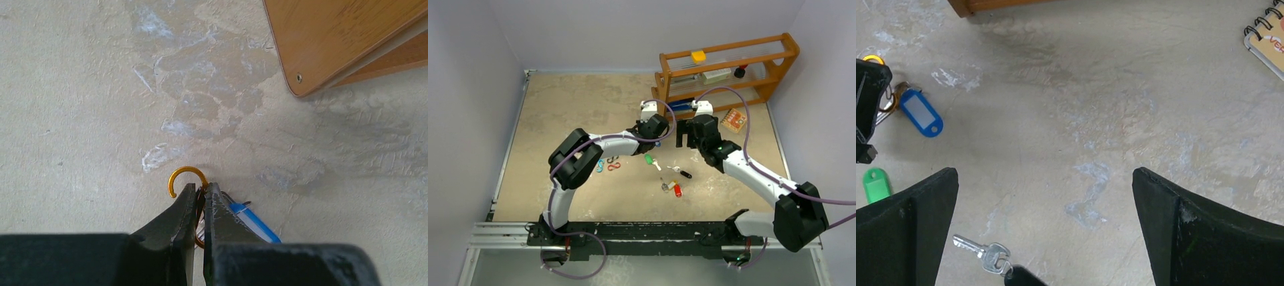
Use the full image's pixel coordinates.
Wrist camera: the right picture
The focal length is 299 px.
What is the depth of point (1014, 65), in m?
0.270
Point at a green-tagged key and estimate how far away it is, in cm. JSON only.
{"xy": [875, 184], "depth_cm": 26.7}
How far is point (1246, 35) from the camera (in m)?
0.262
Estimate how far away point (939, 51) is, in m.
0.274
